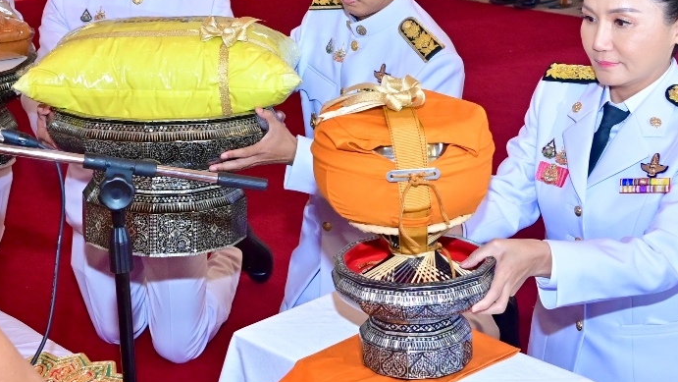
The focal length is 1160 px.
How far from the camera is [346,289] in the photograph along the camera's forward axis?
202 cm

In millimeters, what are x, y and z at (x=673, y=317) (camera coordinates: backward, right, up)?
(-2476, 699, -266)

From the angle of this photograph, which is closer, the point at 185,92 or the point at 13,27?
the point at 185,92

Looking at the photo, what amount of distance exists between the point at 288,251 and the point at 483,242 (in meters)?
1.88

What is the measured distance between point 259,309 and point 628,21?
6.74 ft

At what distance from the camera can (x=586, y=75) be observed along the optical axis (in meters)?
2.62

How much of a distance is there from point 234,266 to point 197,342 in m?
0.34

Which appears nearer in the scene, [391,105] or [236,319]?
[391,105]

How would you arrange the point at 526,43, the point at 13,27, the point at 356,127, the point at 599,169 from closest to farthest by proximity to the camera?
the point at 356,127
the point at 599,169
the point at 13,27
the point at 526,43

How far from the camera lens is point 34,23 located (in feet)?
28.2

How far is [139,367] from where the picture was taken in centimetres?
368

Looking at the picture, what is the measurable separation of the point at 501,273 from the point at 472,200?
15 centimetres

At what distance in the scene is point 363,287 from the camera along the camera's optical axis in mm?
1984

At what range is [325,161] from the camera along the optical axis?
204 centimetres

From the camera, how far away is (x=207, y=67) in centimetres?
255

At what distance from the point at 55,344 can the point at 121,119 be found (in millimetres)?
1396

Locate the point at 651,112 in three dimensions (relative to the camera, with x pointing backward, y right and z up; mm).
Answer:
(-2458, 645, 162)

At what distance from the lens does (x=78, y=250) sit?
149 inches

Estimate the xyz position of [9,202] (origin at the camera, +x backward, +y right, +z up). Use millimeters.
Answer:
(-5135, -1483, -52)

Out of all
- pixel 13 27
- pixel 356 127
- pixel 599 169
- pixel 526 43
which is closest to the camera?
pixel 356 127

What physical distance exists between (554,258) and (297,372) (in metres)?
0.53

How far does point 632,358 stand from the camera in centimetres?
248

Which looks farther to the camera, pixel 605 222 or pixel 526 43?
pixel 526 43
